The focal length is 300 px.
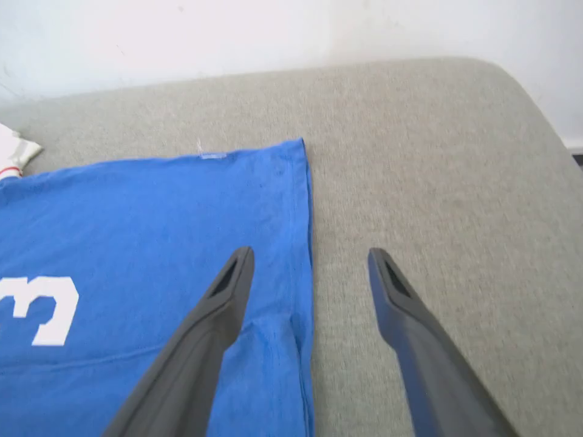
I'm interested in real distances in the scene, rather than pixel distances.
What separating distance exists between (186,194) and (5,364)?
179 mm

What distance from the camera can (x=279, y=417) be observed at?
0.17m

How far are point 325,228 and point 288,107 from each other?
0.549ft

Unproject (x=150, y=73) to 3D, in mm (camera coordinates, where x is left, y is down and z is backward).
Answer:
(247, -254, -532)

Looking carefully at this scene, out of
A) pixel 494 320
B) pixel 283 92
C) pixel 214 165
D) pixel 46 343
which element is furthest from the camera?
pixel 283 92

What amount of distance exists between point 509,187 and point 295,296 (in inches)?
8.30

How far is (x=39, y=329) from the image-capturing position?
227 millimetres

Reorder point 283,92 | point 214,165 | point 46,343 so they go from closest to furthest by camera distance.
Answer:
point 46,343 → point 214,165 → point 283,92

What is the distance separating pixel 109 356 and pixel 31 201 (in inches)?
7.34

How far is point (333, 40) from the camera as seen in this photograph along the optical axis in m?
0.47

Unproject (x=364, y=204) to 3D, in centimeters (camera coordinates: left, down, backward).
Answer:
(-6.2, -1.2, -25.0)

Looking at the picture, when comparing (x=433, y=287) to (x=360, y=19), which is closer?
(x=433, y=287)

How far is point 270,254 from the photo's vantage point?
23.3cm

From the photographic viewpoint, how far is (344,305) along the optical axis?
210 millimetres

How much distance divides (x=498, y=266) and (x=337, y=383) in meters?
0.14

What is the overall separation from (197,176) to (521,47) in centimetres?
55.5

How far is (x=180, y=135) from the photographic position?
0.33m

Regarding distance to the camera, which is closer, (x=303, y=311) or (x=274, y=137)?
(x=303, y=311)

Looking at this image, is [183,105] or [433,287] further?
[183,105]

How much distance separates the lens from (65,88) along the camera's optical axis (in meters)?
0.56

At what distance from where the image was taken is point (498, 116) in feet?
0.99

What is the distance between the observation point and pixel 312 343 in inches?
7.75

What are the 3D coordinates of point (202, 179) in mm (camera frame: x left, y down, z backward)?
(81, -35, -280)
